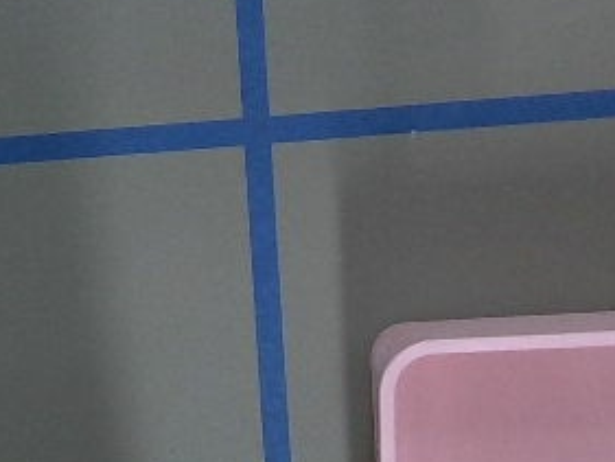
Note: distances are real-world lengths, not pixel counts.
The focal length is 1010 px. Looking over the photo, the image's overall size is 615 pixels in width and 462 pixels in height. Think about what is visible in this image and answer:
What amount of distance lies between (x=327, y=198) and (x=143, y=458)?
12.1cm

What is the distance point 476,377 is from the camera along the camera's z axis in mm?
381

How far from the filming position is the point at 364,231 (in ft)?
1.245

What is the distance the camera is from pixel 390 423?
278 mm

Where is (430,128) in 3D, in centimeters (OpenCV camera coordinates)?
(4.4, -3.7, 37.9)

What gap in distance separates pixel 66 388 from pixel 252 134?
0.119m

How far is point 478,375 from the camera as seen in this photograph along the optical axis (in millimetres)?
381

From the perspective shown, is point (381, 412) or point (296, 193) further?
point (296, 193)

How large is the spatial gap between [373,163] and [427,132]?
0.023m

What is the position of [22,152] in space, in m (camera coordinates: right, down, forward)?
(-0.106, -0.030, 0.372)

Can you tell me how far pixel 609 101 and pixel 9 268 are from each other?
0.229 meters

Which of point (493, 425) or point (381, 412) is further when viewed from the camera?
point (493, 425)

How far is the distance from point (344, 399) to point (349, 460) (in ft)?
0.077

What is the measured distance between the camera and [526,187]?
1.253ft

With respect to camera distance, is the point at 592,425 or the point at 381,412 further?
the point at 592,425

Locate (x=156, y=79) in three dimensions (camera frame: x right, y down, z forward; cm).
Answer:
(-5.6, -5.6, 37.3)

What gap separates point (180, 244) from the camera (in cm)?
37.6

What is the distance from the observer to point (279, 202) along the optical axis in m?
0.377

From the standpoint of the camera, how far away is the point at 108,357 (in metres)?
0.376

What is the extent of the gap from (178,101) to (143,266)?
2.46 inches

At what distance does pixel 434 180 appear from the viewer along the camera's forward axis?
0.380 m
